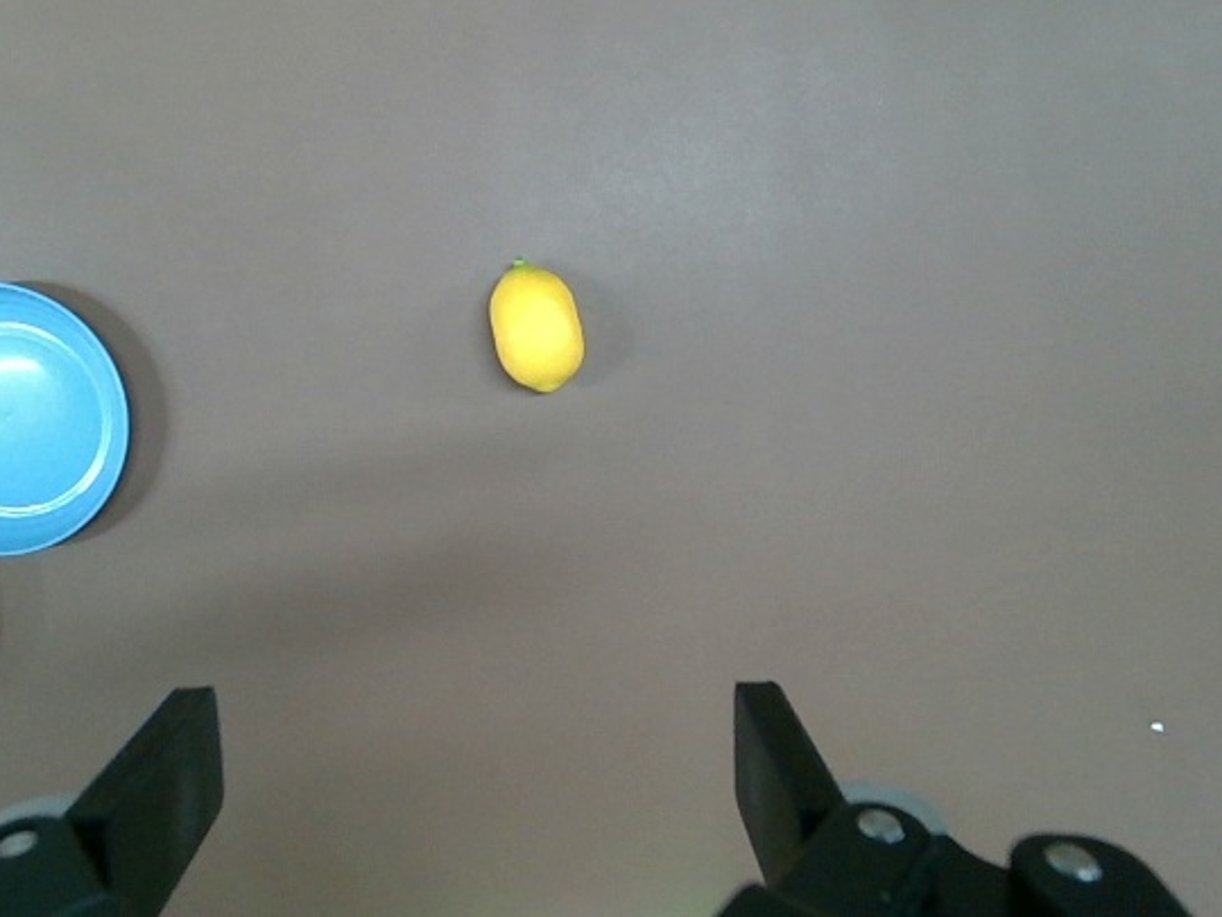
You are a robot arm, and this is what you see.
> So how far away from us is the lemon at x=535, y=311 in this picture? Round it.
The camera sees the lemon at x=535, y=311 at a depth of 58 cm.
> Would you say the lemon at x=535, y=311 is wider than 10 cm? (yes/no)
No
> Measure longest side of the lemon at x=535, y=311. Round it.
In the real world, the longest dimension of the lemon at x=535, y=311 is about 9 cm.
